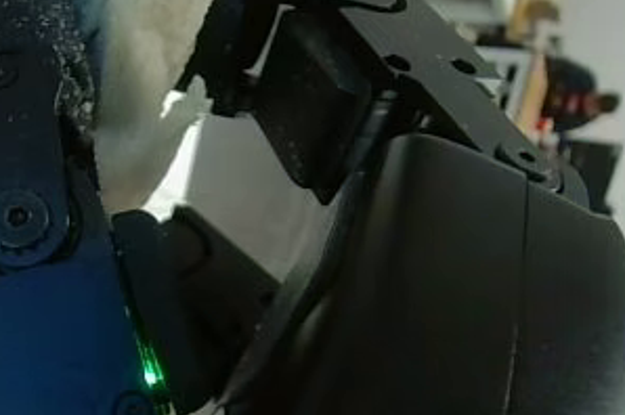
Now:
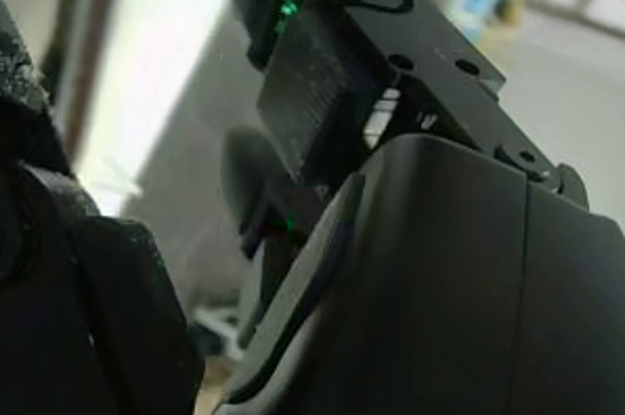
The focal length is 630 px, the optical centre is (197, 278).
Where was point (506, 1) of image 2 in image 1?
out of view
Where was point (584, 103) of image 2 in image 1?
out of view
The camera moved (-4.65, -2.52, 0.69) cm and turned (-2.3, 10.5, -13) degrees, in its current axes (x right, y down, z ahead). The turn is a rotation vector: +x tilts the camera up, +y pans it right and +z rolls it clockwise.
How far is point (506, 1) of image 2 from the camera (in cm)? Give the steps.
In image 1: out of view, so can't triangulate
Depth ≈ 168.1 cm
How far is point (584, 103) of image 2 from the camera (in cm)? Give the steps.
In image 1: out of view, so can't triangulate
Depth ≈ 396.9 cm
